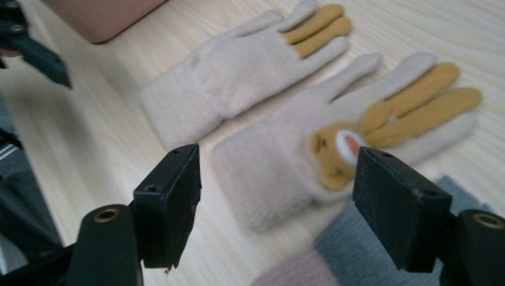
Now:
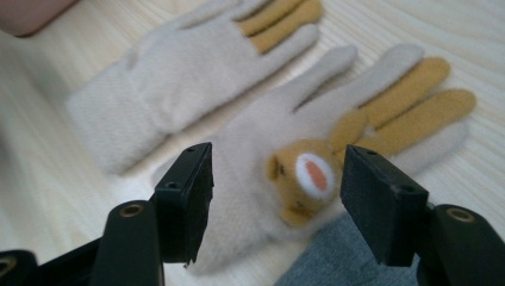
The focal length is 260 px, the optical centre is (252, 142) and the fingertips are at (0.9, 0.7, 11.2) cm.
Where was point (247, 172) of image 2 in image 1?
[292, 147]
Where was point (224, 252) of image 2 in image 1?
[275, 208]
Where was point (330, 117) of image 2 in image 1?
[360, 107]
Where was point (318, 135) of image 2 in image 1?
[351, 120]
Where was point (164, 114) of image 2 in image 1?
[222, 102]
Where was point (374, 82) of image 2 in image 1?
[396, 81]
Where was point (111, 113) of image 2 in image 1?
[177, 101]
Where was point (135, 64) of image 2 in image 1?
[197, 64]
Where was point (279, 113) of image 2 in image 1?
[317, 104]
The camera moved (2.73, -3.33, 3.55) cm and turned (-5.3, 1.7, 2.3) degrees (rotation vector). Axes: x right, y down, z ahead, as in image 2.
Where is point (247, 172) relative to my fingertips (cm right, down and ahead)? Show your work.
Match in image 1: (292, 147)
Lens distortion: small
With the camera's turn undone = (292, 147) rotated by (5.3, -1.7, -2.3) degrees = (284, 121)
Parallax in y = 121 − 172 = -51 px
Pixels from centre = 121 − 142 = -21 px
Depth = (focal length × move down − pixels from centre × move ahead) ÷ parallax = (260 × (-3.33) − (-21) × 3.55) ÷ (-51) = (-865.8 − (-74.55)) ÷ (-51) = -791.25 ÷ (-51) = 15.5 cm
Right of the camera = (x − centre x) × depth ÷ focal length = (247 − 252) × 15.5 ÷ 260 = -0.3 cm
Down from the camera = (y − centre y) × depth ÷ focal length = (172 − 142) × 15.5 ÷ 260 = 1.8 cm
Offset = (right, down, depth) − fingertips = (-0.3, 1.8, 15.5) − (0.9, 0.7, 11.2) = (-1.2, 1.1, 4.3) cm
Would the fingertips close on that exact spot? no
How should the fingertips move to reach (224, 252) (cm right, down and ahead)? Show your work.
Match in image 1: (275, 208)
Lens distortion: small
With the camera's turn undone = (275, 208) rotated by (5.3, -1.7, -2.3) degrees = (269, 182)
Parallax in y = 182 − 252 = -70 px
Pixels from centre = 182 − 142 = 40 px
Depth = (focal length × move down − pixels from centre × move ahead) ÷ parallax = (260 × (-3.33) − 40 × 3.55) ÷ (-70) = (-865.8 − 142) ÷ (-70) = -1007.8 ÷ (-70) = 14.4 cm
Right of the camera = (x − centre x) × depth ÷ focal length = (224 − 252) × 14.4 ÷ 260 = -1.6 cm
Down from the camera = (y − centre y) × depth ÷ focal length = (252 − 142) × 14.4 ÷ 260 = 6.1 cm
Offset = (right, down, depth) − fingertips = (-1.6, 6.1, 14.4) − (0.9, 0.7, 11.2) = (-2.5, 5.4, 3.2) cm
Would the fingertips close on that exact spot? no
